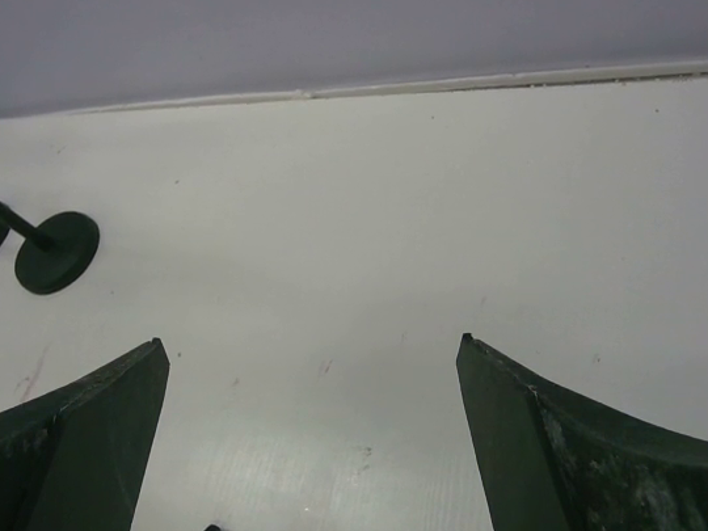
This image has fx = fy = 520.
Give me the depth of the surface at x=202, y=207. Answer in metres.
0.571 metres
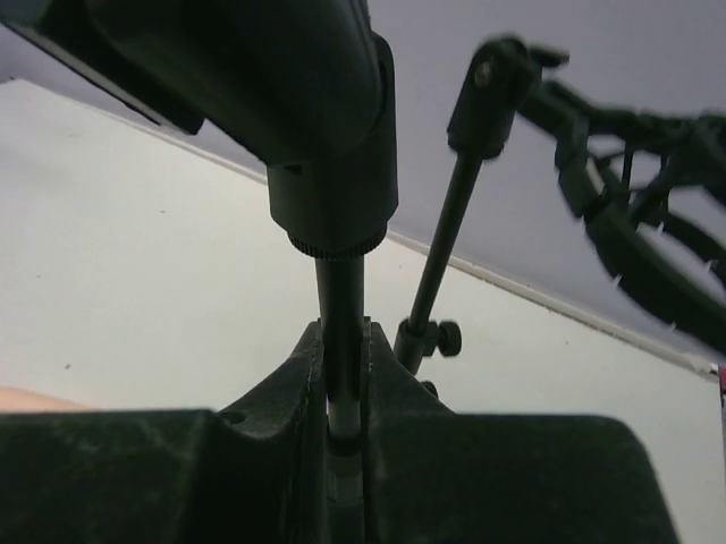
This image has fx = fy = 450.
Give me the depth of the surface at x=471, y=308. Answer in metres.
0.496 metres
